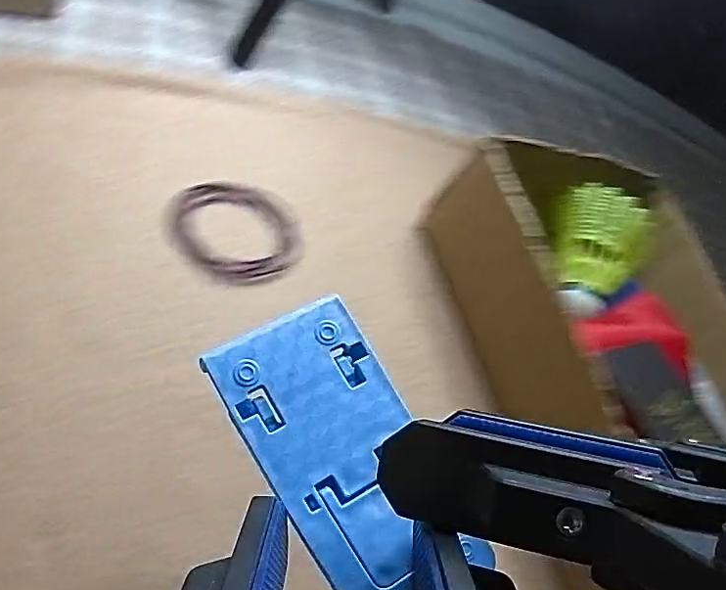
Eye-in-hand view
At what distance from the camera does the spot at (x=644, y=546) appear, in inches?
2.7in

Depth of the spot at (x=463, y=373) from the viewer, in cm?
27.0cm

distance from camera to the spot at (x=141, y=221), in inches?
9.3in

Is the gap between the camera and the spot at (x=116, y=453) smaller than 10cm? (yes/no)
no

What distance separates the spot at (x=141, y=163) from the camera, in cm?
25.4cm

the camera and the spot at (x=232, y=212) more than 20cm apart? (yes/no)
yes

